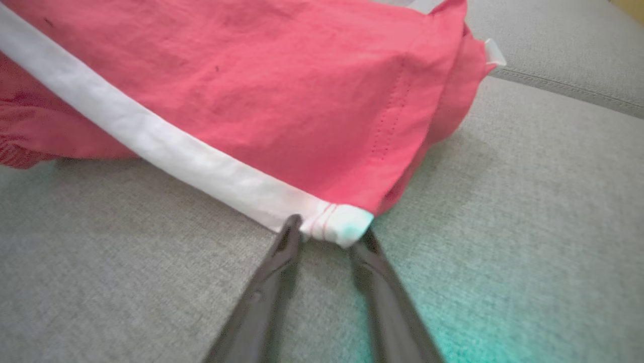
I want to know how far the spot at pixel [479, 27] is from the spot at pixel [377, 16].
a. 0.932 metres b. 0.619 metres c. 0.411 metres d. 1.403 metres
=> c
What is the distance between the camera and the spot at pixel [45, 203]?
a. 0.047 metres b. 0.030 metres c. 0.122 metres d. 0.076 metres
=> c
What depth would a depth sensor at the camera report for the spot at pixel [377, 16]?
a. 0.118 metres b. 0.071 metres
=> a
How far into the scene is the spot at pixel [479, 27], counting from the camera?
a. 0.395 metres b. 0.249 metres c. 0.624 metres
=> a
